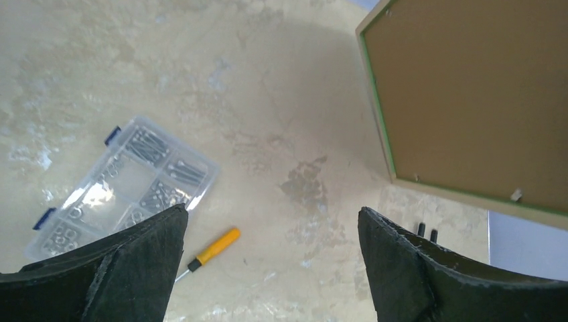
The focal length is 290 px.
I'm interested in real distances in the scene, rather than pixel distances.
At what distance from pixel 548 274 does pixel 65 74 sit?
1050mm

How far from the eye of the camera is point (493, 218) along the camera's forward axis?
81.4 cm

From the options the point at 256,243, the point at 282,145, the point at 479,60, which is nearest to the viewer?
the point at 479,60

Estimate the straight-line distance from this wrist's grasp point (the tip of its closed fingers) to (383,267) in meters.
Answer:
0.061

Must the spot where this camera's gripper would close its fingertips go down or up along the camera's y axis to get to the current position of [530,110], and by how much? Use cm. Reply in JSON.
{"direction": "up", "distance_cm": 8.2}

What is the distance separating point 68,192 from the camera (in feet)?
1.189

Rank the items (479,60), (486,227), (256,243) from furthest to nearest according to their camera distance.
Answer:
1. (486,227)
2. (256,243)
3. (479,60)

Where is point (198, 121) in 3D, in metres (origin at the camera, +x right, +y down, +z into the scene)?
(-0.141, -0.065, 0.450)

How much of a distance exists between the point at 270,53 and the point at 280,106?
0.102 m

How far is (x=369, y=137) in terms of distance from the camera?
0.607 metres

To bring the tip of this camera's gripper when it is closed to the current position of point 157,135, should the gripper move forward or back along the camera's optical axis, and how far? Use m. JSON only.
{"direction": "forward", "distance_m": 0.266}

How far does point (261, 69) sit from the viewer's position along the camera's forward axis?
513 millimetres

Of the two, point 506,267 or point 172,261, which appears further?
point 506,267

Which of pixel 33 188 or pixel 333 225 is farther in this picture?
pixel 333 225

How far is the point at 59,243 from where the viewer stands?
1.139 ft

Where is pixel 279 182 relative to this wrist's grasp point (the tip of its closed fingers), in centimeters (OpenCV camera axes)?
(-0.7, 0.9, 35.1)

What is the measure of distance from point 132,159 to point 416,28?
1.492 ft

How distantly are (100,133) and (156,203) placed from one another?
0.120 meters

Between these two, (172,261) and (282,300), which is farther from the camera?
(282,300)

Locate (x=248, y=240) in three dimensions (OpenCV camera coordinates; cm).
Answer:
(-6.5, 12.3, 46.1)

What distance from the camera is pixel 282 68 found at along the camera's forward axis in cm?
53.3

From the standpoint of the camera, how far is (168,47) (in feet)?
1.455

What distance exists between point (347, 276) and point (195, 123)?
38.6cm

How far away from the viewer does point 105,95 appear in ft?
1.299

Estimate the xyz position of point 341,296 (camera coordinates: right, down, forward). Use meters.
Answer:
(0.098, 0.244, 0.526)

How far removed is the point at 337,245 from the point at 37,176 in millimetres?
461

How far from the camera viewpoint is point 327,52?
1.926 feet
